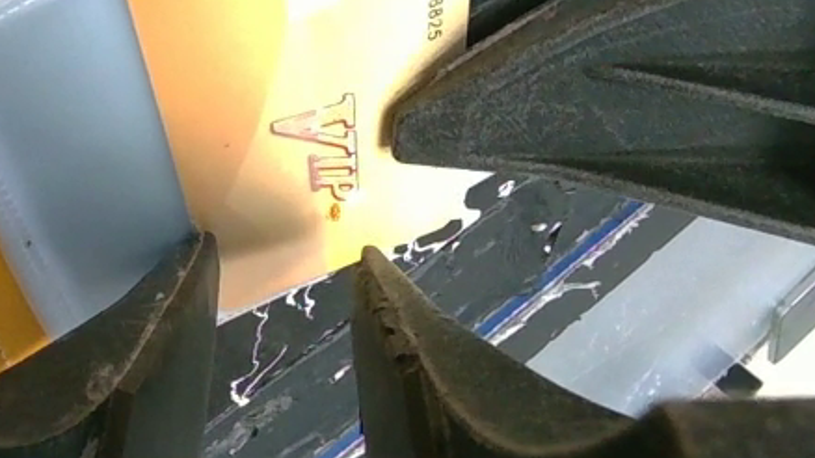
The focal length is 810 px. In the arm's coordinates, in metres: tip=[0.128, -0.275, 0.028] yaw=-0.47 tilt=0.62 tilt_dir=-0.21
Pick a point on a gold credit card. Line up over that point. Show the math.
Gold credit card: at (294, 23)
Spot straight below the gripper: (261, 231)
Gap right in the image: about 0.007 m
Gap up in the image: about 0.044 m
Image right, in the arm's axes = (cos(yaw), sin(yaw)) = (cos(-0.47), sin(-0.47)) = (0.892, -0.453)
Image up, in the arm's axes = (-sin(yaw), cos(yaw)) = (0.453, 0.892)
Move = gap right * image right + gap up * image up = 0.007 * (0.892, -0.453) + 0.044 * (0.453, 0.892) = (0.026, 0.036) m
Goal = tip + move = (0.128, -0.275) + (0.026, 0.036) = (0.154, -0.239) m
Length of the move = sqrt(0.026^2 + 0.036^2) = 0.044 m
Already lined up (within 0.02 m)? 0.044 >= 0.02, so no
